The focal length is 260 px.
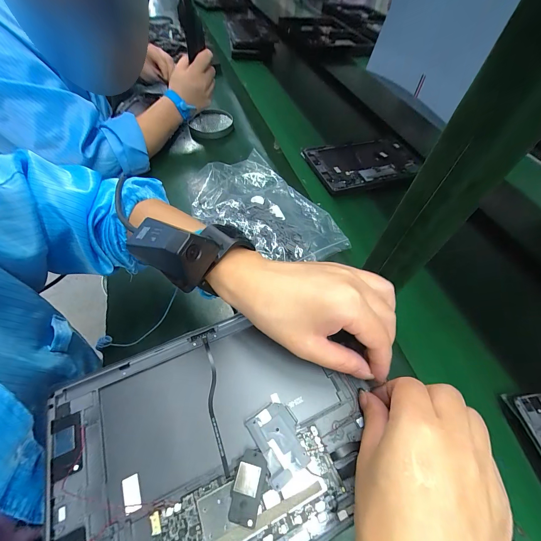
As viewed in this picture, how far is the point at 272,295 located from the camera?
7.32 inches

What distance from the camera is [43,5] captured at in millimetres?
982

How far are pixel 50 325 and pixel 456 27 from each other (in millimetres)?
1195

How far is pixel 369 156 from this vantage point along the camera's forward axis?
63.2 centimetres

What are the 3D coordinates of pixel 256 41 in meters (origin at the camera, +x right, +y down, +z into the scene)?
(-0.044, -0.737, 0.851)

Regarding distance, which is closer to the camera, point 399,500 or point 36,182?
point 399,500

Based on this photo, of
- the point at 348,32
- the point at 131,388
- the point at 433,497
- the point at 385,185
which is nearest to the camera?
the point at 433,497

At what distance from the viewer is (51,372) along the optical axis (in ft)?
0.73

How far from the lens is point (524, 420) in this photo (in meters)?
0.31

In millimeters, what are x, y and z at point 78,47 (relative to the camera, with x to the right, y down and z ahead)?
(-791, -918, 1089)

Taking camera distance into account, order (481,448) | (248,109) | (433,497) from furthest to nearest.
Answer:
(248,109), (481,448), (433,497)

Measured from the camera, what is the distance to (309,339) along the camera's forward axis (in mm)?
182

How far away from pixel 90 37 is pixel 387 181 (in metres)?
1.32

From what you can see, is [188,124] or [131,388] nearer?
[131,388]

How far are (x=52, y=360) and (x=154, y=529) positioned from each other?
0.522 feet

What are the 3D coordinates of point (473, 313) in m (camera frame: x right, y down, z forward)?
(0.446, 0.093, 0.579)

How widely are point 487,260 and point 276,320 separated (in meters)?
0.60

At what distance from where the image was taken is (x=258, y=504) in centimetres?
17.4

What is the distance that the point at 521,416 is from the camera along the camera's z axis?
12.40 inches

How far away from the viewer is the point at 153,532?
16.9cm

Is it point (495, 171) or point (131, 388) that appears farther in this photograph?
point (131, 388)

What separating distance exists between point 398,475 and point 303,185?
20.87 inches

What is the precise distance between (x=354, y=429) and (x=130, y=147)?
56.7 cm
